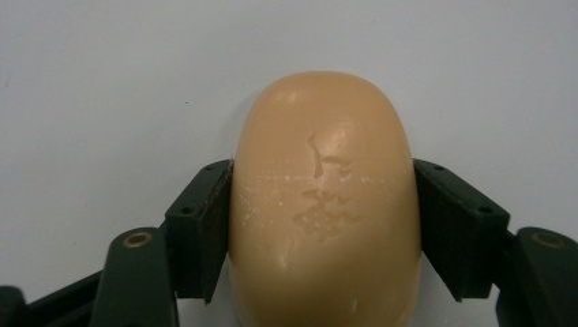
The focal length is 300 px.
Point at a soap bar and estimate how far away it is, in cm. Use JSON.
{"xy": [323, 220], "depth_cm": 7.2}
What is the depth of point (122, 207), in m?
0.11
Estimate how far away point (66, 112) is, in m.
0.12
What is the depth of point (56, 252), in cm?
10.2
